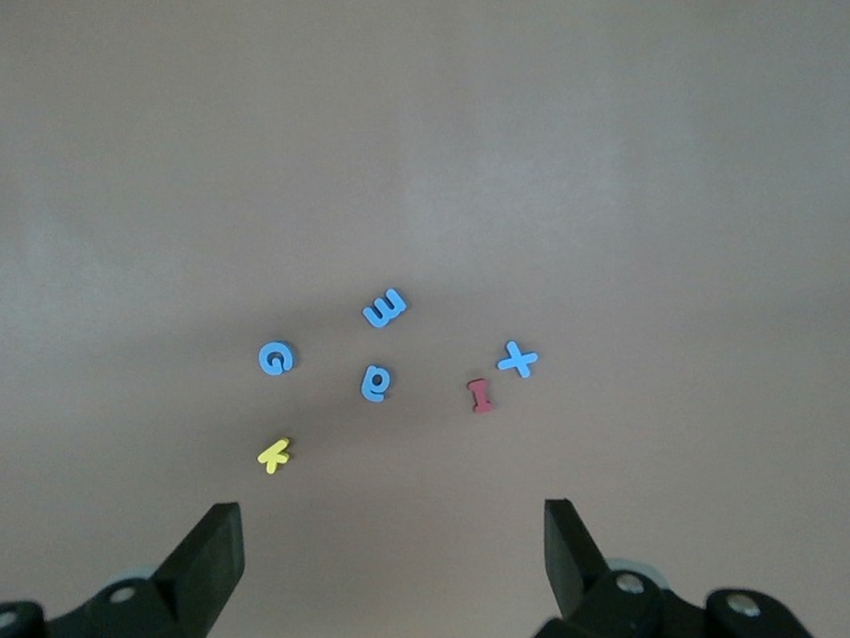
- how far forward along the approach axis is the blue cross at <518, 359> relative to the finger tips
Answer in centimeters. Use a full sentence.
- Depth-wise, along the approach, the blue cross at <518, 359> lies in front of the fingers by 32.3 cm.
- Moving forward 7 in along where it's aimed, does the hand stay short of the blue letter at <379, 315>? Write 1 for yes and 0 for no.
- 1
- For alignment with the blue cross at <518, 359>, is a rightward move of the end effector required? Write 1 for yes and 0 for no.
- 1
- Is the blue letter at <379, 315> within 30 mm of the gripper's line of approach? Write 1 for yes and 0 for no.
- 0
